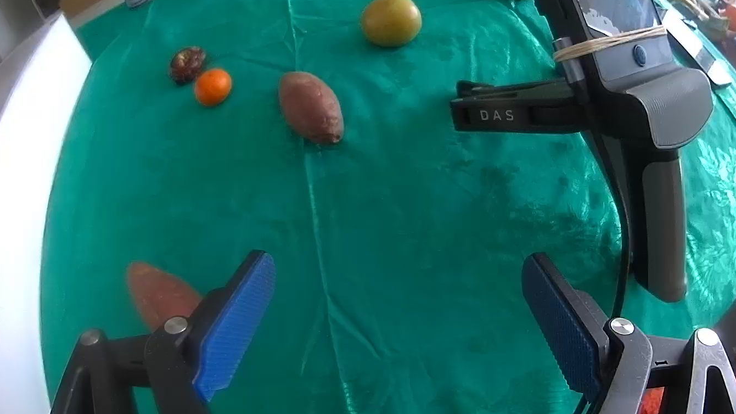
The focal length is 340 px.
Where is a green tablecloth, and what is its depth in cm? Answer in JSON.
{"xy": [401, 194], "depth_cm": 22.1}
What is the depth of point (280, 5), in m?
0.354
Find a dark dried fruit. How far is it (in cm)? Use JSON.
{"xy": [187, 63], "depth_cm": 27.7}
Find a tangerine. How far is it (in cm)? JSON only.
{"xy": [213, 85], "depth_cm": 25.4}
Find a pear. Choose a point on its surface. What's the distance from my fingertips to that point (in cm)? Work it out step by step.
Where the fingertips would meet: at (395, 250), depth: about 13.1 cm
Pear: at (391, 20), depth: about 27.4 cm
Ahead = object depth - fingertip depth = 27.4 - 13.1 = 14.3 cm
Right of the fingertips: about -0.4 cm
Down from the fingertips: about -15.7 cm
Straight-line distance = sqrt(ahead^2 + right^2 + down^2) = sqrt(14.3^2 + (-0.4)^2 + (-15.7)^2) = 21.2 cm
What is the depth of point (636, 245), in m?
0.168
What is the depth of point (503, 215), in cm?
21.2
